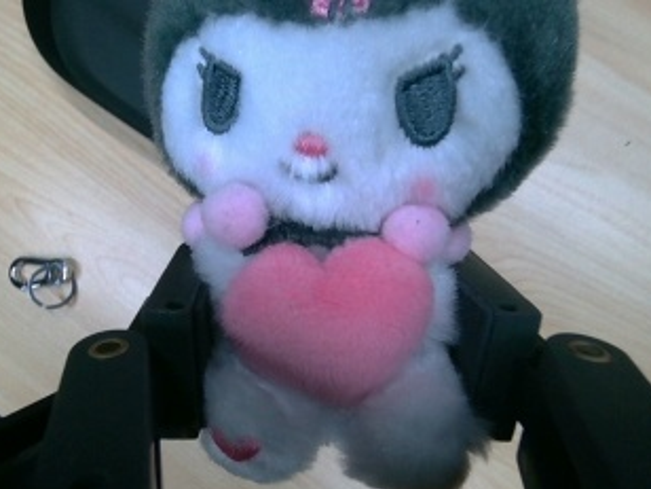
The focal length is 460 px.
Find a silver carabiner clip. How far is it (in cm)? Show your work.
Position in the image: (39, 274)
Edge pixels: (11, 282), (75, 282)
Size in the image = 75 − 11 = 64 px
True size ≈ 4.7 cm
Distance = focal length × true size ÷ size in the image = 460 × 4.7 ÷ 64 = 33.8 cm
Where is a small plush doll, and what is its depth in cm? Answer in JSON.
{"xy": [360, 115], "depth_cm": 6.7}
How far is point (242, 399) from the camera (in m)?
0.080
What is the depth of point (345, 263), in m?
0.075
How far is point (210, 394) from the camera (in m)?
0.082
